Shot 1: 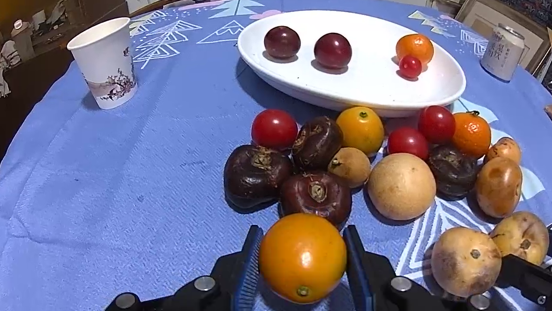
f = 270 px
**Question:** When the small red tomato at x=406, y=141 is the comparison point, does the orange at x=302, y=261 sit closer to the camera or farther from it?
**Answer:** closer

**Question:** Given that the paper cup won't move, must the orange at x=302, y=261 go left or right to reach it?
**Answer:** left

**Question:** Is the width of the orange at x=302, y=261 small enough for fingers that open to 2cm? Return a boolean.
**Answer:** false

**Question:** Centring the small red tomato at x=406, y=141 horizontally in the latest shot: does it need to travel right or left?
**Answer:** left

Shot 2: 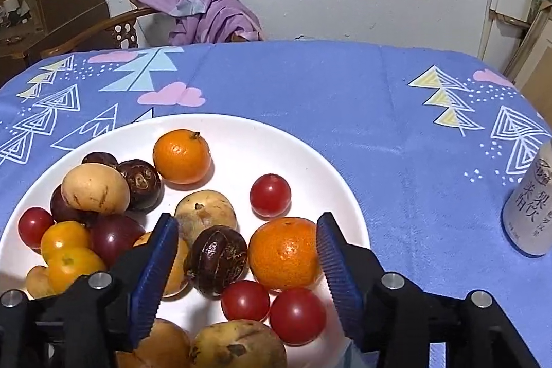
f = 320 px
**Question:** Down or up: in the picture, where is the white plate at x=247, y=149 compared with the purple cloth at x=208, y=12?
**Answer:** down

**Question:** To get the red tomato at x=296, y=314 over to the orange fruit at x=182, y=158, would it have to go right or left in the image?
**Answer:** left

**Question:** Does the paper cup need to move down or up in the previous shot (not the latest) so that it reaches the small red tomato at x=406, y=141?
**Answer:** down

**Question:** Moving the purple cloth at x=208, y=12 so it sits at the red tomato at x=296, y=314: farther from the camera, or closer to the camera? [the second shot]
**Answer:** closer

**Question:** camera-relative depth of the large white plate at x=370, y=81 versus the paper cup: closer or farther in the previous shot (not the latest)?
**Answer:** farther

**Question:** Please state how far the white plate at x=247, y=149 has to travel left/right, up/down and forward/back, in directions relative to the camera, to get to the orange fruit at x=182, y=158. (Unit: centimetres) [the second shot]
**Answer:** 4.9cm left / 0.6cm down / 3.1cm back

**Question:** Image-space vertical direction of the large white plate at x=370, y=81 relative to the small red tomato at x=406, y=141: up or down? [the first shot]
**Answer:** up

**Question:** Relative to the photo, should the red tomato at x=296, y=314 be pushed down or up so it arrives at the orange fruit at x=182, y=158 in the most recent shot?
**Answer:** up

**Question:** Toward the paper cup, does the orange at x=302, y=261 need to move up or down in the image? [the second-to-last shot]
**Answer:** up

